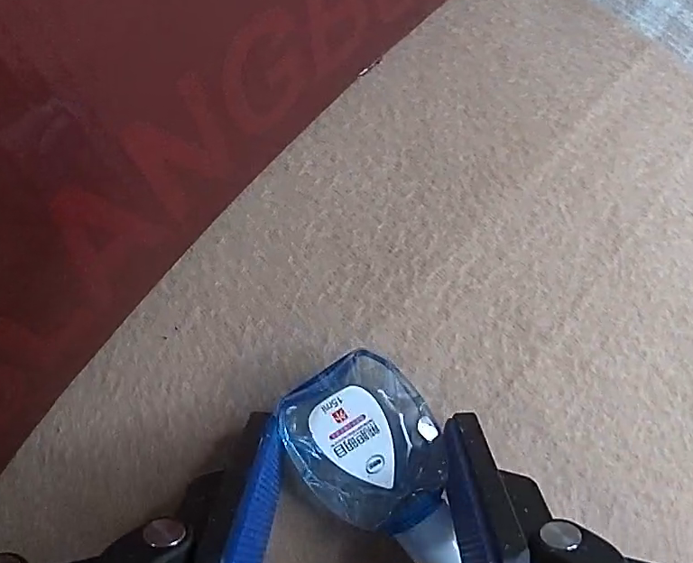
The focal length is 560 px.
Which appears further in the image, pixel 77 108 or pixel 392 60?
pixel 392 60

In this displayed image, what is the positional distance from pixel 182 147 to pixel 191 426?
67mm

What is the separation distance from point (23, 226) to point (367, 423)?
0.077 metres

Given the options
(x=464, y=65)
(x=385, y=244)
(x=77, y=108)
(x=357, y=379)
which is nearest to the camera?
(x=77, y=108)

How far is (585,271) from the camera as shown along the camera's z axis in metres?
0.141

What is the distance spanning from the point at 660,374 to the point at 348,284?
8.7cm

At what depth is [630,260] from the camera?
14.1 cm

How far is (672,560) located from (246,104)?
158mm

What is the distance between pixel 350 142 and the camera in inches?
6.23

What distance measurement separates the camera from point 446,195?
15.1cm

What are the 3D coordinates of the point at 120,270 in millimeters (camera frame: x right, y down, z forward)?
(-55, -3, 128)

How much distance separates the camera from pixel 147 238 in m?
0.130

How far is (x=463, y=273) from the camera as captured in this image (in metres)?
0.143

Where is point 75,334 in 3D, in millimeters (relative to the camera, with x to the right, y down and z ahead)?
(-68, 13, 127)

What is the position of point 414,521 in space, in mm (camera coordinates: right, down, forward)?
(13, 48, 104)

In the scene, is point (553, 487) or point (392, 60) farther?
point (392, 60)

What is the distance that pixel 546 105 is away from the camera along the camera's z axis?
0.527ft

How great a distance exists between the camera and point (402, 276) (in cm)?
14.3

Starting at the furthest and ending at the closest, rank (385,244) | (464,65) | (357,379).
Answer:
(464,65) > (385,244) > (357,379)

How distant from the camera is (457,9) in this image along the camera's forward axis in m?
0.176

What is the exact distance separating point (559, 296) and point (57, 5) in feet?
0.428

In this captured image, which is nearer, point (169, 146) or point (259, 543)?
point (259, 543)

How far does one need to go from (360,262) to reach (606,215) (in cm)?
7.2
